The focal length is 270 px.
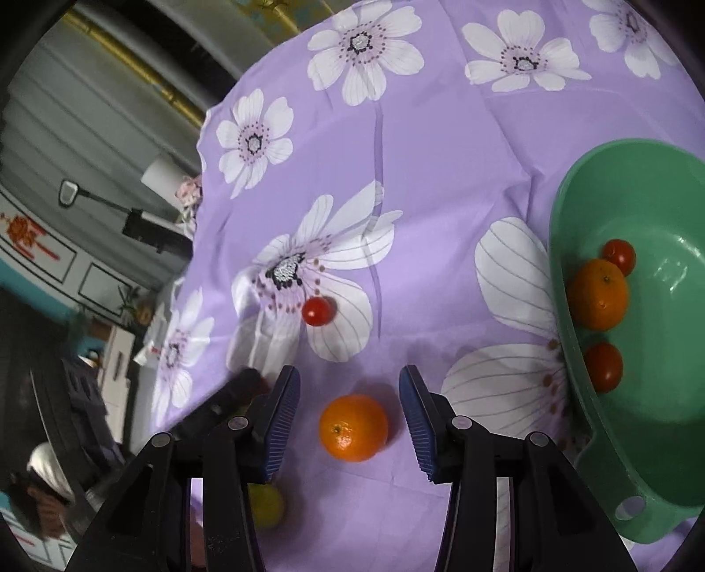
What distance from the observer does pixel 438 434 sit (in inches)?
2.82

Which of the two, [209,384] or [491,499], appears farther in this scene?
[209,384]

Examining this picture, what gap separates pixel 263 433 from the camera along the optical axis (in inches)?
2.89

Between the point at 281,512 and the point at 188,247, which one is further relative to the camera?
the point at 188,247

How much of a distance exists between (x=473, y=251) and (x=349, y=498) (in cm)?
19.3

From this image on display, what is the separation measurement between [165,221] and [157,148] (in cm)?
39.4

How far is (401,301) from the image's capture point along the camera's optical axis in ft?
0.681

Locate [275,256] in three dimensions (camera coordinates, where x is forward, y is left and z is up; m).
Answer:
(0.311, 0.090, 0.054)

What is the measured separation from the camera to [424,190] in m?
0.239

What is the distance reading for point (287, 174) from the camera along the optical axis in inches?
17.21

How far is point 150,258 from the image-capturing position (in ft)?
5.405

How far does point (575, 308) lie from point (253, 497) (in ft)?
0.822

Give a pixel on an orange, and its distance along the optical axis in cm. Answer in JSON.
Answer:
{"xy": [354, 428], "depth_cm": 14.4}

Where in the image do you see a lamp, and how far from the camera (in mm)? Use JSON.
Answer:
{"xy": [161, 178], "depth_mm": 853}

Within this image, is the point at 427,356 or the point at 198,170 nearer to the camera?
the point at 427,356

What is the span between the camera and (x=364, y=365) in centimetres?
20.3

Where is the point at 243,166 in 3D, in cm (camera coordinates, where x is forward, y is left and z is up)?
(54.4, 25.2, 31.8)

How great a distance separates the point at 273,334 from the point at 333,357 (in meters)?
0.083

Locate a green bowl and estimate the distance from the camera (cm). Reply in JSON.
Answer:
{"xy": [569, 246], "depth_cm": 11.0}

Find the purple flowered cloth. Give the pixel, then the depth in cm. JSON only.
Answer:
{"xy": [441, 145], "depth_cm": 25.8}

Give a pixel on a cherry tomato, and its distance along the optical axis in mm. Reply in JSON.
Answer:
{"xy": [317, 311], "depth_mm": 233}

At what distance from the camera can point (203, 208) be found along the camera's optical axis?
0.604 metres
